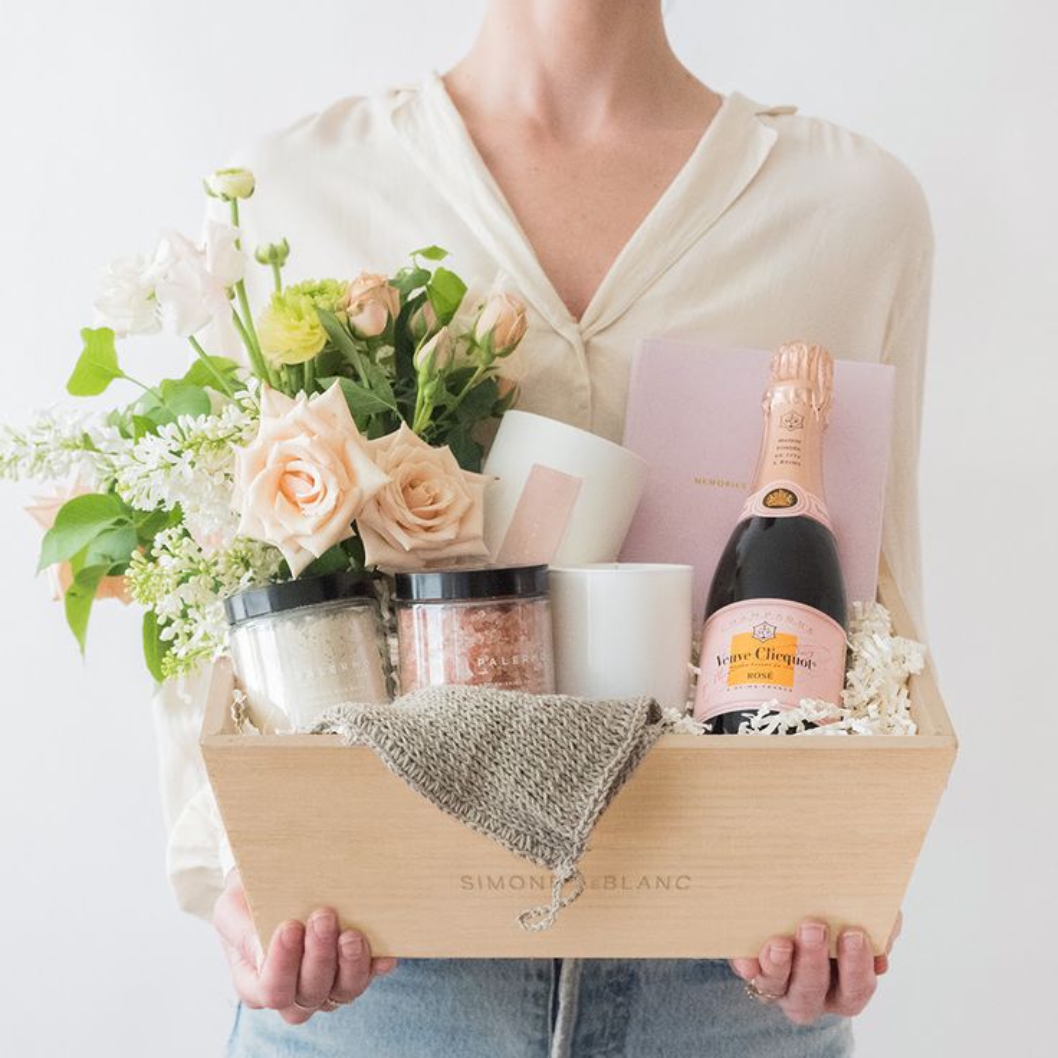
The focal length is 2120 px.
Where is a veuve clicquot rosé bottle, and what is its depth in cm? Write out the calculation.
Location: (778, 565)
Edge pixels: (735, 732), (810, 347)
Span in the image = sqrt((810 - 735)^2 + (732 - 347)^2) = 392 px
True span: about 20.2 cm
Depth = focal length * true span / span in the image = 2120 * 20.2 / 392 = 109.2 cm
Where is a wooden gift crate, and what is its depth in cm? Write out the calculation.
Location: (638, 863)
Edge pixels: (236, 851), (926, 828)
Span in the image = sqrt((926 - 236)^2 + (851 - 828)^2) = 690 px
True span: about 31.3 cm
Depth = focal length * true span / span in the image = 2120 * 31.3 / 690 = 96.2 cm
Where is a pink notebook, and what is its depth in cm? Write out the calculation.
Location: (725, 447)
Edge pixels: (624, 436), (883, 476)
Span in the image = sqrt((883 - 624)^2 + (476 - 436)^2) = 262 px
True span: about 14.2 cm
Depth = focal length * true span / span in the image = 2120 * 14.2 / 262 = 114.9 cm
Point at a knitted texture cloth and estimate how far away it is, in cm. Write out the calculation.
Location: (512, 765)
Edge pixels: (322, 716), (613, 794)
Span in the image = sqrt((613 - 322)^2 + (794 - 716)^2) = 301 px
True span: about 13.2 cm
Depth = focal length * true span / span in the image = 2120 * 13.2 / 301 = 93.0 cm
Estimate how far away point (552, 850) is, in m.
0.93
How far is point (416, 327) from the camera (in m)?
1.08
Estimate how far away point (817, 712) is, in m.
0.99
